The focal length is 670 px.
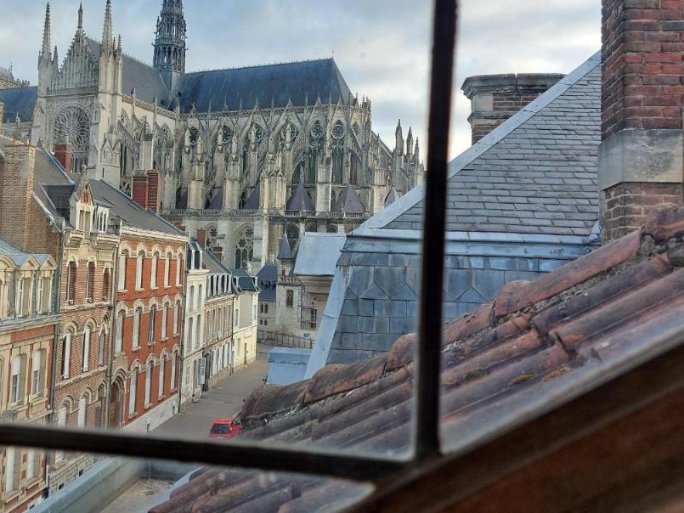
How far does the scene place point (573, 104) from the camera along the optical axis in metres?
7.03

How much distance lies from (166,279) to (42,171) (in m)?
5.77

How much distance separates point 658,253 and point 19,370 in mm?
11942

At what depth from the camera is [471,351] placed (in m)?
1.45

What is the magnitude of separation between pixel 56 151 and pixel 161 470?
16.7 metres

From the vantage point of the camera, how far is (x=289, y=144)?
3860cm

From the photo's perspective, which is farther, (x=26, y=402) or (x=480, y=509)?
(x=26, y=402)

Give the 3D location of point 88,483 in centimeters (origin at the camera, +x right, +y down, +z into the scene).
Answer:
(-107, 96, 274)

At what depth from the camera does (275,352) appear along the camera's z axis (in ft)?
20.7

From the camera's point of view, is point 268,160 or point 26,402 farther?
point 268,160

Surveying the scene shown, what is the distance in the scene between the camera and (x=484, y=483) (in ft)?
1.93

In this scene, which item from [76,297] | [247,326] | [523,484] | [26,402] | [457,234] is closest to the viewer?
[523,484]

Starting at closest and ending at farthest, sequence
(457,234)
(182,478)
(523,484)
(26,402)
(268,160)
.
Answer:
1. (523,484)
2. (182,478)
3. (457,234)
4. (26,402)
5. (268,160)

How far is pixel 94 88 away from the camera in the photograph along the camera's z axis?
116 feet

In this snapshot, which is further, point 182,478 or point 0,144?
point 0,144

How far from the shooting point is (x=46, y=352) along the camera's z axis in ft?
40.1

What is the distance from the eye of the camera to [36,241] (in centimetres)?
1262

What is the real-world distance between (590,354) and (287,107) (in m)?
40.2

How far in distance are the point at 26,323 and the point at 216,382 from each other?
1512 centimetres

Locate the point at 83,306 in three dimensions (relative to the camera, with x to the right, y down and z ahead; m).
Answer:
(-5.56, 1.07, 13.93)

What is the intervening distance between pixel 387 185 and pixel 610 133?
1299 inches

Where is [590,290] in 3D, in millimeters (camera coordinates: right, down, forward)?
(474, 65, 1335)

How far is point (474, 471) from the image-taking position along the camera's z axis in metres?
0.59
